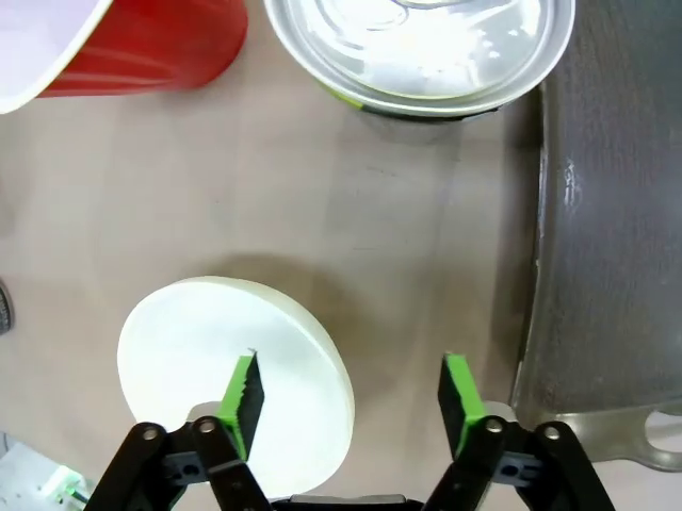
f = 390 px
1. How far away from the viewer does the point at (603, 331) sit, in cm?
16.4cm
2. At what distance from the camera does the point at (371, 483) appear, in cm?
21.2cm
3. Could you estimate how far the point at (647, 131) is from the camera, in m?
0.137m
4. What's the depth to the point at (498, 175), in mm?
158mm
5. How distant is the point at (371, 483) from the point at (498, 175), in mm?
191mm
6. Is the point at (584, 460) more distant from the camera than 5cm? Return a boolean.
True
